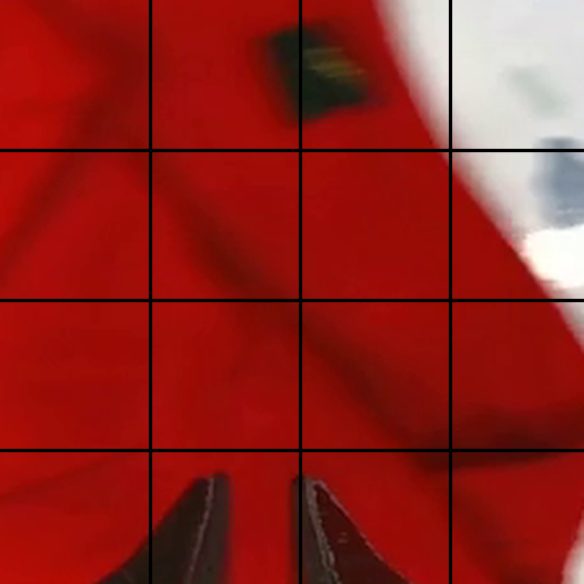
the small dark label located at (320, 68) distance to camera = 17.1 centimetres.
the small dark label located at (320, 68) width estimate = 1.3 centimetres.
